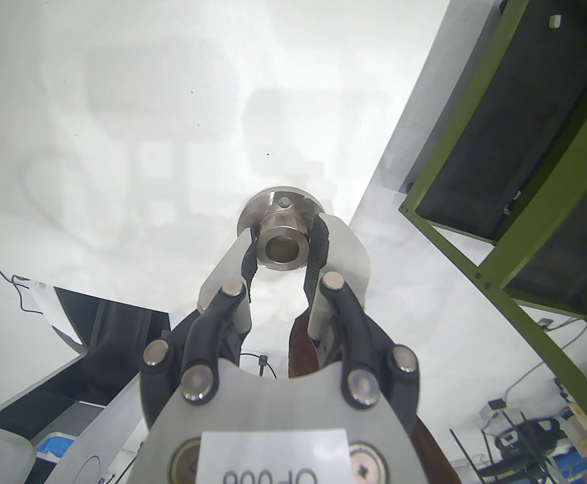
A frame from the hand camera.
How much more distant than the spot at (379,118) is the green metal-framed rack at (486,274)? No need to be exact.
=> 27 centimeters
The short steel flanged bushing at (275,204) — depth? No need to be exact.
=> 13 centimeters
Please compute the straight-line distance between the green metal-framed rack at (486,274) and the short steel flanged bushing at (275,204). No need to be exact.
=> 46 centimeters
